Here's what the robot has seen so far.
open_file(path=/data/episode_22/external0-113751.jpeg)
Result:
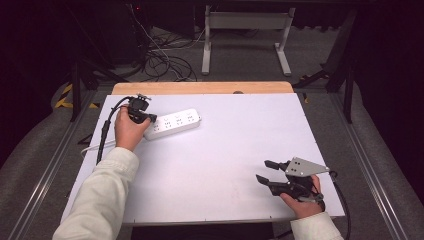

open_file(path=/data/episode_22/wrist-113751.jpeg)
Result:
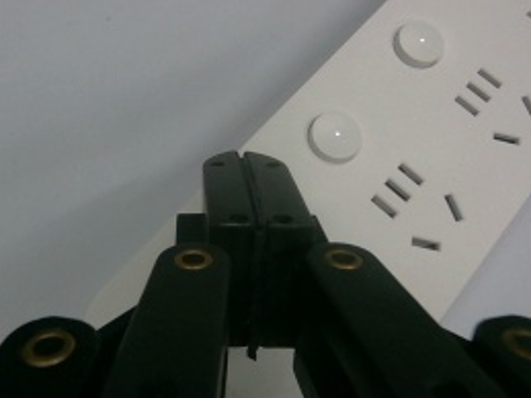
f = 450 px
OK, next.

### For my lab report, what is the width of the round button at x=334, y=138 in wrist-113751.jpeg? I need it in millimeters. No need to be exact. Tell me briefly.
I'd put it at 15 millimeters.

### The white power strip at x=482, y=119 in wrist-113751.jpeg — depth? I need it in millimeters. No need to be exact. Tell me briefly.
About 128 millimeters.

